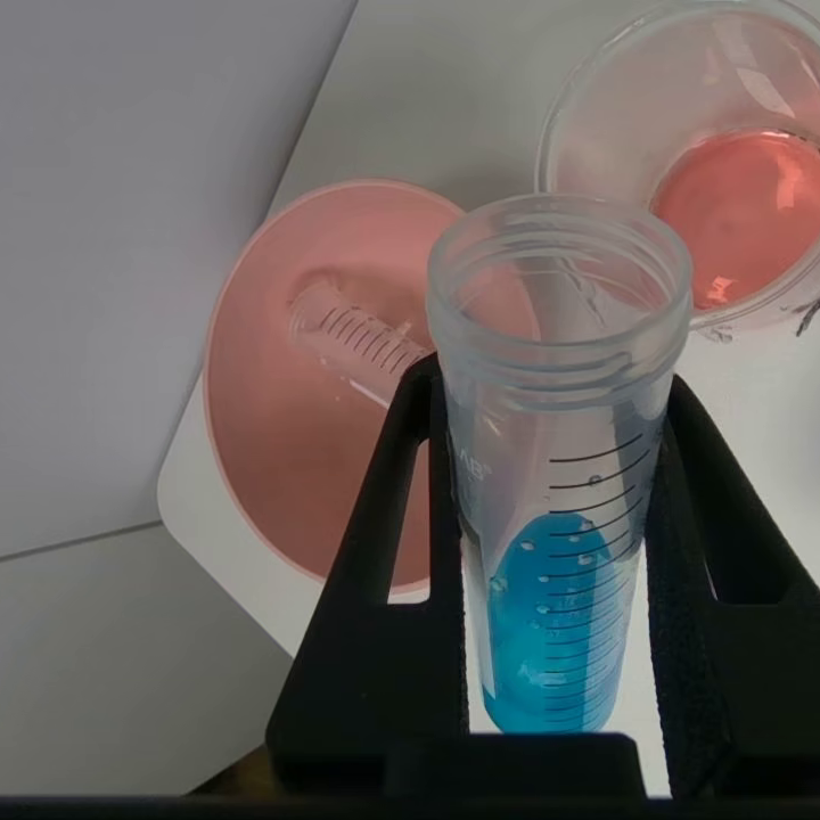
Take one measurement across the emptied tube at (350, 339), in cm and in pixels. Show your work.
True span ≈ 2.8 cm
Edge pixels: (330, 369), (370, 313)
Apparent span = √((370 − 330)² + (369 − 313)²) = 69 px
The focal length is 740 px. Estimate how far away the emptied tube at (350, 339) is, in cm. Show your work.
Distance from the camera = focal length × true span / apparent span = 740 × 2.8 / 69 = 30.0 cm
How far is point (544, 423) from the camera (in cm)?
9.8
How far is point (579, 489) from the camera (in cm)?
10.4
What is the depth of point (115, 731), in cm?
56.3
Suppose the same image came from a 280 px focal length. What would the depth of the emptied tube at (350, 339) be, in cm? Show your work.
Distance from the camera = focal length × true span / apparent span = 280 × 2.8 / 69 = 11.4 cm
